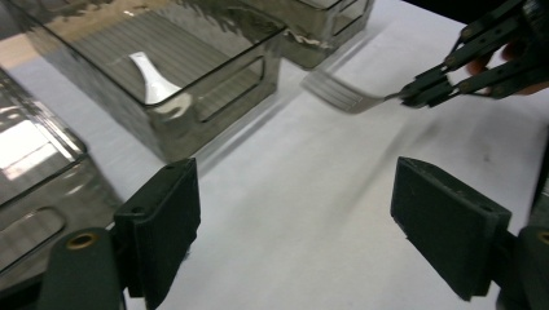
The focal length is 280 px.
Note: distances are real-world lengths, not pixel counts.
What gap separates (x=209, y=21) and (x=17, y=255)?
0.28 meters

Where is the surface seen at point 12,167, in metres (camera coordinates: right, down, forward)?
(-0.221, 0.010, 0.235)

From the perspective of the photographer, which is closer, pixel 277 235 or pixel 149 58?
pixel 277 235

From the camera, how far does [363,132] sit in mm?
291

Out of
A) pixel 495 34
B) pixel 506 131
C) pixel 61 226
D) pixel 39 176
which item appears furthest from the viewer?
pixel 506 131

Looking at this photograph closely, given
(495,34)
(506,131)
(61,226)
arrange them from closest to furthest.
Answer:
(61,226) < (495,34) < (506,131)

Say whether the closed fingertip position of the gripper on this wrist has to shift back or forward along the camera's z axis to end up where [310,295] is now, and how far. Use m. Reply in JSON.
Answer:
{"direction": "forward", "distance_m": 0.084}

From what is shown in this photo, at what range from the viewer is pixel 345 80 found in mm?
338

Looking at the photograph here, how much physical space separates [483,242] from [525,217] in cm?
25.3

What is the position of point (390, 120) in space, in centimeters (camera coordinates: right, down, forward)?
(12.6, -3.8, 30.5)

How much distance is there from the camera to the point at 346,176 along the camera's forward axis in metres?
0.26

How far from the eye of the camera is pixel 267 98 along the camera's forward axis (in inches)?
12.13

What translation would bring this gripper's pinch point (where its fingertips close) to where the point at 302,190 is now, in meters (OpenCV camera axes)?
(0.015, 0.023, 0.132)

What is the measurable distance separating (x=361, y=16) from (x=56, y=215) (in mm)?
386

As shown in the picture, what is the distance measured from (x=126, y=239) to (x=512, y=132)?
38.8 centimetres

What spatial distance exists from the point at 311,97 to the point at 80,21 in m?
0.30

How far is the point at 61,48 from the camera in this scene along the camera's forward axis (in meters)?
0.24

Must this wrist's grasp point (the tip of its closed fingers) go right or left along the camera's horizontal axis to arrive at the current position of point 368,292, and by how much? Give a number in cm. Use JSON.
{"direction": "right", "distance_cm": 5.8}

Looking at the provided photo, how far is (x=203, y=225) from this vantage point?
221 millimetres

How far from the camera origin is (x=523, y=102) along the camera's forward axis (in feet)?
1.12

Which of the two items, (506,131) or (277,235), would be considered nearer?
(277,235)

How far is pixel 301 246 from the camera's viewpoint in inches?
8.55

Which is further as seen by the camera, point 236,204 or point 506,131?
point 506,131

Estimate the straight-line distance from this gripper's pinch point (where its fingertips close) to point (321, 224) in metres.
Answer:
0.13

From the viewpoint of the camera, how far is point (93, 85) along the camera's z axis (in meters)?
0.24

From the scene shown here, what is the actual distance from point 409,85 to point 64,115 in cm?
32.8

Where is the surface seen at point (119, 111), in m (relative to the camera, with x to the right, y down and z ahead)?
(-0.133, -0.038, 0.240)
